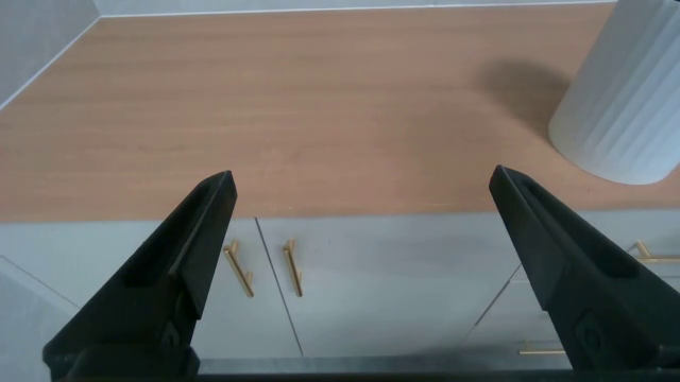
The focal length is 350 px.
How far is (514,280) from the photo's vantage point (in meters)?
0.62

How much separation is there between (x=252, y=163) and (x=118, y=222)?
0.565ft

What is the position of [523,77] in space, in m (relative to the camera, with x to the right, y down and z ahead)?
(0.327, -0.207, 0.613)

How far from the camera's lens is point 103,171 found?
0.45m

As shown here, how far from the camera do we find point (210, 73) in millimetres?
613

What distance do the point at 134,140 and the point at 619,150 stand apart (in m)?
0.63

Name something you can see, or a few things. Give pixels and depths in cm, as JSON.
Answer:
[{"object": "holder", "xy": [627, 96], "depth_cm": 37.4}]

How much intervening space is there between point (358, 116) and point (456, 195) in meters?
0.20

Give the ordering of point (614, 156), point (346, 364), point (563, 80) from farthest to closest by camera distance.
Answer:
point (346, 364), point (563, 80), point (614, 156)

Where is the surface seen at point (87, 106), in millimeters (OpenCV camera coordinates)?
(-407, -140, 550)

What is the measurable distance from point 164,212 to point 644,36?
1.798 feet

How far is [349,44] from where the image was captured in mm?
692

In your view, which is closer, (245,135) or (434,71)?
(245,135)

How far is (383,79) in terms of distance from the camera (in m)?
0.60

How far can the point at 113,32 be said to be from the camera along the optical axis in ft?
2.40

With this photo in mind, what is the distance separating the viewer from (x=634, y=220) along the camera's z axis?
18.00 inches

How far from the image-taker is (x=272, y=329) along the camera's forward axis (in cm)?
82.9

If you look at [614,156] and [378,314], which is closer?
[614,156]
